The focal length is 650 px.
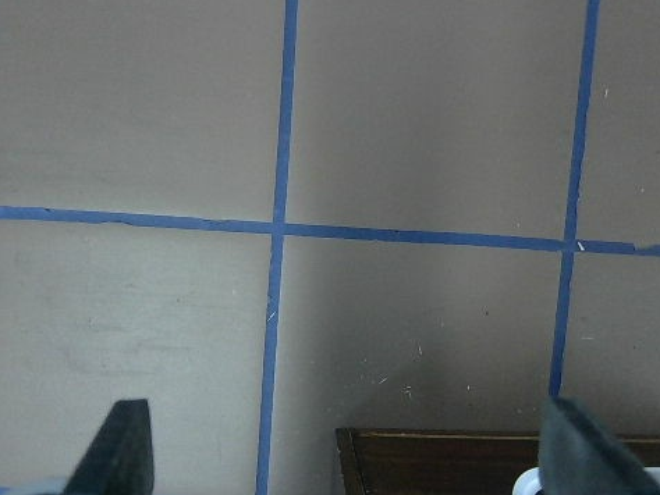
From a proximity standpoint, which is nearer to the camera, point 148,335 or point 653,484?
point 653,484

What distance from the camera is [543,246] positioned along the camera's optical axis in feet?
1.791

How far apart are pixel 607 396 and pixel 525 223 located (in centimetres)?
16.1

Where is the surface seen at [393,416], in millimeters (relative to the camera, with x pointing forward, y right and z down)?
(540, 52, 141)

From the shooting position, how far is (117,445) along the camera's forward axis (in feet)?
0.380

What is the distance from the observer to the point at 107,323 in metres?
0.522

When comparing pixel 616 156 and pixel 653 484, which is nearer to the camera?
pixel 653 484

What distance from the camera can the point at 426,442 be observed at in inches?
20.45

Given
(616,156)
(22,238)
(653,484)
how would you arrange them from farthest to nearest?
1. (616,156)
2. (22,238)
3. (653,484)

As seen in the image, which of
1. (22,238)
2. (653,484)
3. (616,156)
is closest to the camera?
(653,484)

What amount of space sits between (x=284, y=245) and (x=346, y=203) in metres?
0.061

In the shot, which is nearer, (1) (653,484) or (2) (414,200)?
(1) (653,484)

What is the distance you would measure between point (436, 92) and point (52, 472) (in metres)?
0.447

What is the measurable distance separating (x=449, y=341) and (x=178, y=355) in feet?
0.735

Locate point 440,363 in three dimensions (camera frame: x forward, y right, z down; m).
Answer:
(0.542, 0.092, 0.097)

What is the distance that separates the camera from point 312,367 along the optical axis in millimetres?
534

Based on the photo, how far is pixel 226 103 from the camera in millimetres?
525

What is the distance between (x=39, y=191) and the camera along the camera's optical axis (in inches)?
20.32

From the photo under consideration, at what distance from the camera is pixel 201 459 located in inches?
20.84

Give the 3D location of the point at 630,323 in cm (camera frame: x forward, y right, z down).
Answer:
(55.1, 24.9, 6.3)

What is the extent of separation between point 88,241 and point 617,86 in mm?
454

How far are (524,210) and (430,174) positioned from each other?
0.272ft

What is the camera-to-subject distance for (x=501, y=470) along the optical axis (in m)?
0.481
